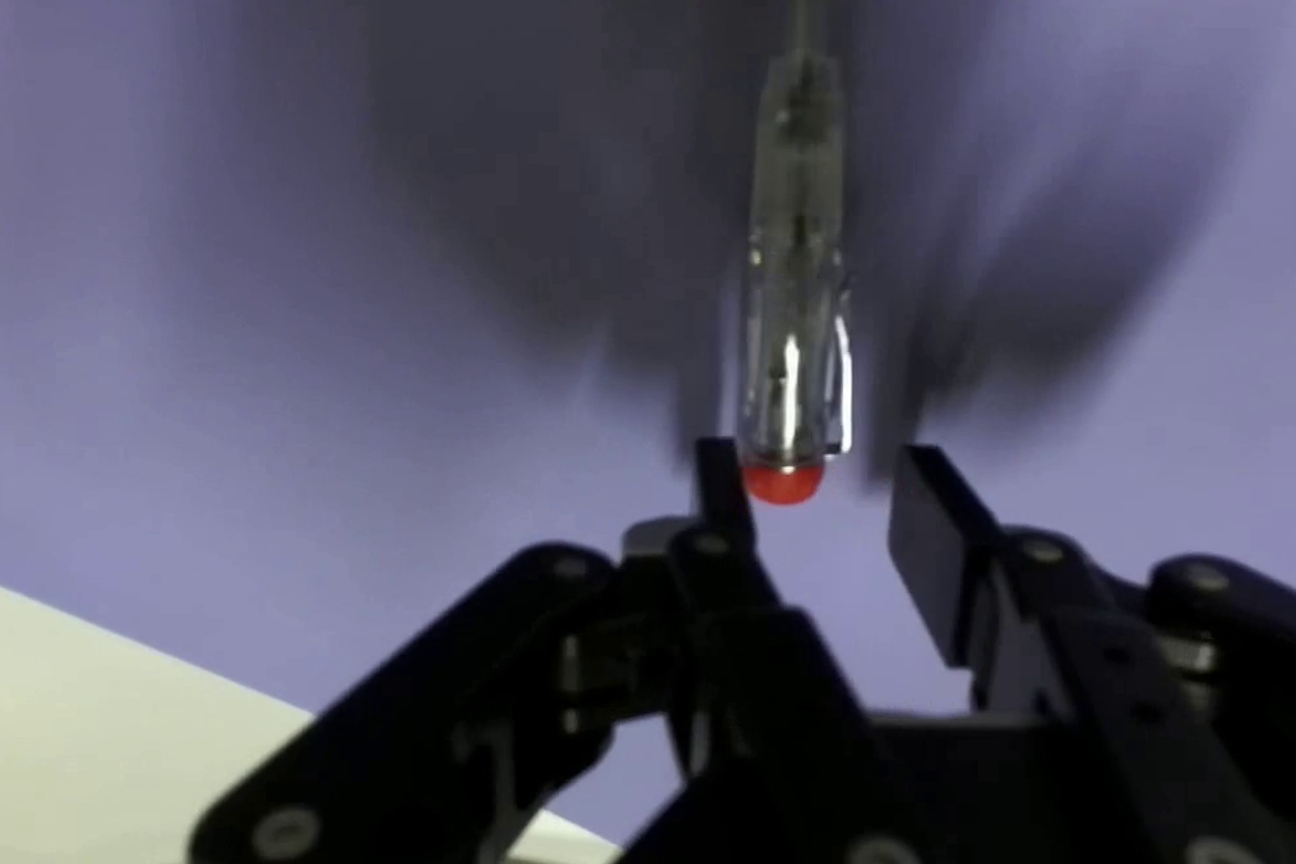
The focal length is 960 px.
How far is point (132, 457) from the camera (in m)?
0.19
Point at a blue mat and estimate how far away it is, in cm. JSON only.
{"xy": [419, 473], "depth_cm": 19.2}
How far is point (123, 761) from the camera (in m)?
0.23
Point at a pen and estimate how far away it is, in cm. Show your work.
Position in the image: (795, 250)
Endpoints: (749, 214), (843, 214)
Size in the image = 843 - 749 = 94 px
Physical size ≈ 1.6 cm
Depth = focal length * physical size / size in the image = 960 * 1.6 / 94 = 16.3 cm
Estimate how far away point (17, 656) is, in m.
0.22
